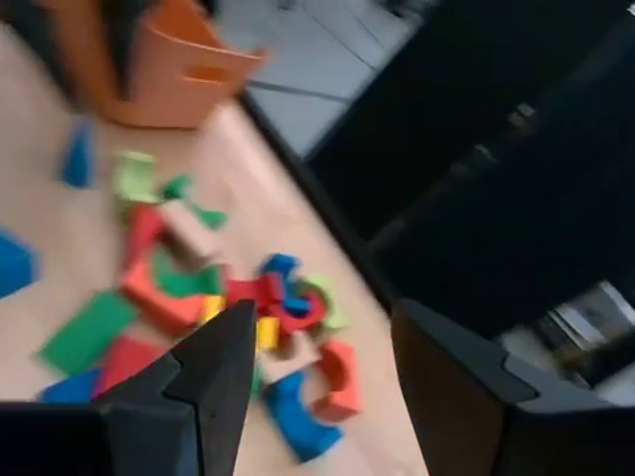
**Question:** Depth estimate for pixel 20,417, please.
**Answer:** 3.3 cm from the camera.

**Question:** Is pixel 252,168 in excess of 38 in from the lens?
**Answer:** no

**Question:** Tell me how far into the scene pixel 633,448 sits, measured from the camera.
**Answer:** Estimated at 4.2 cm.

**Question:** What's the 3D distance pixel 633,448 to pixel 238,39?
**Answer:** About 320.8 cm apart.

